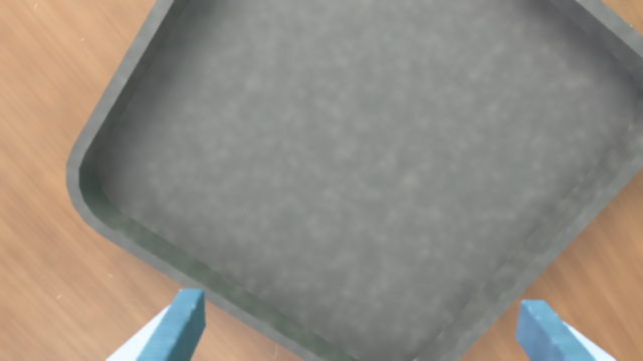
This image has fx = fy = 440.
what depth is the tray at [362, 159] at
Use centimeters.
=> 23.0
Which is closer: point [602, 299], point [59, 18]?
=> point [59, 18]
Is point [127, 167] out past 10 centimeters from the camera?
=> Yep.
